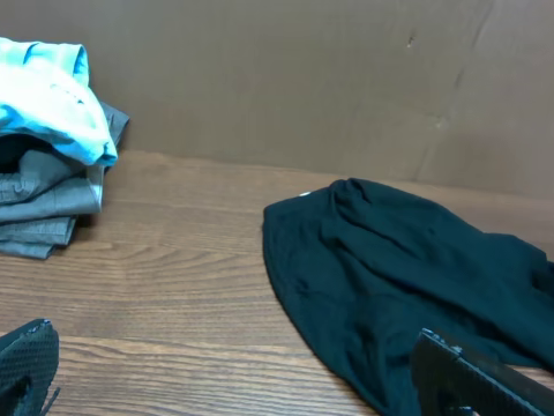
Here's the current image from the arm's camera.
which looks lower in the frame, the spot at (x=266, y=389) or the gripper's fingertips In the frame, the spot at (x=266, y=389) appears lower than the gripper's fingertips.
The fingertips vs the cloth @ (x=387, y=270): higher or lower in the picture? In the picture, the fingertips appear lower than the cloth @ (x=387, y=270).
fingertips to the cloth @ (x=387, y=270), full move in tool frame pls In the gripper's own frame, the offset from the fingertips to the cloth @ (x=387, y=270) is 15.5 cm to the right, 15.7 cm down and 25.1 cm forward.
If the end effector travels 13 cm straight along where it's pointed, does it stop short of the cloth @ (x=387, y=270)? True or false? true
